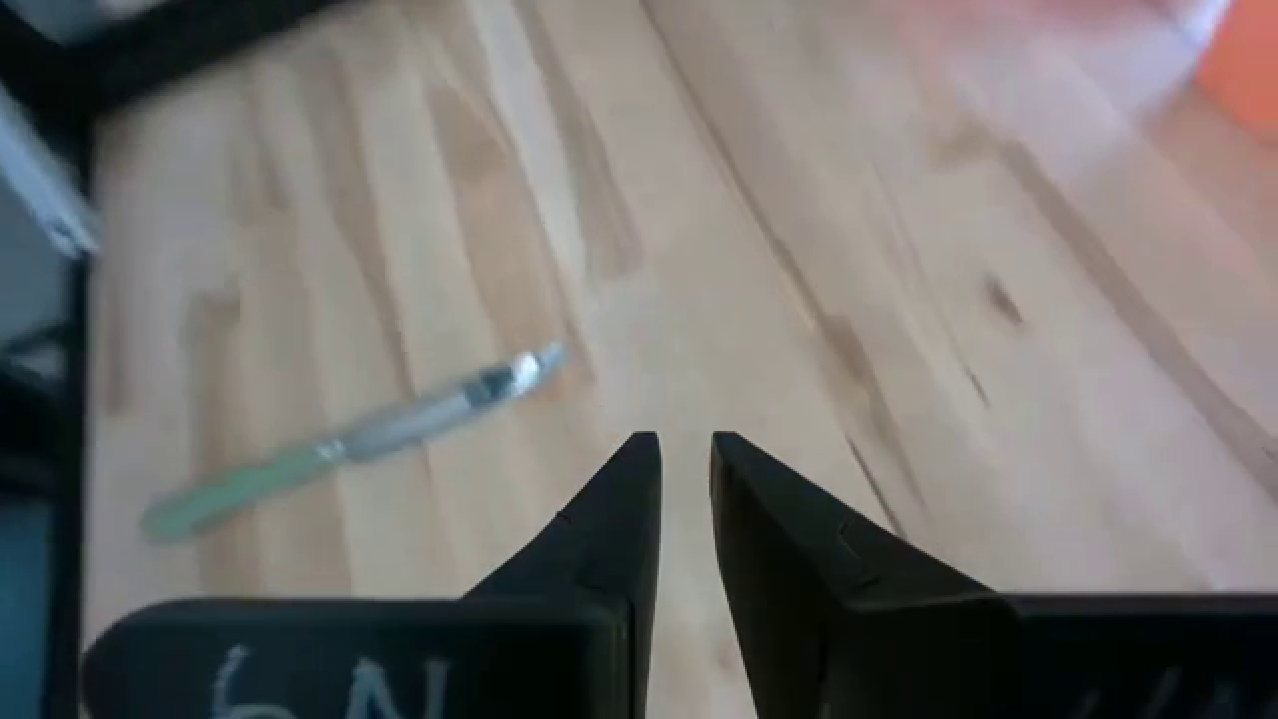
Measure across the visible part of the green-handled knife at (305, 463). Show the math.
Actual size ≈ 22.5 cm
Edge pixels: (145, 528), (562, 361)
Size in pixels = √((562 − 145)² + (528 − 361)²) = 449 px
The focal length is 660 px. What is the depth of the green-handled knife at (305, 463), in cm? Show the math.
Distance = focal length × actual size / size in pixels = 660 × 22.5 / 449 = 33.1 cm
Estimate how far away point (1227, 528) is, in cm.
22.6
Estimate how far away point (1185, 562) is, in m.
0.23
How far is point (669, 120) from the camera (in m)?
0.34
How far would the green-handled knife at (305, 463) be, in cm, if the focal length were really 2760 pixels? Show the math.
Distance = focal length × actual size / size in pixels = 2760 × 22.5 / 449 = 138.3 cm
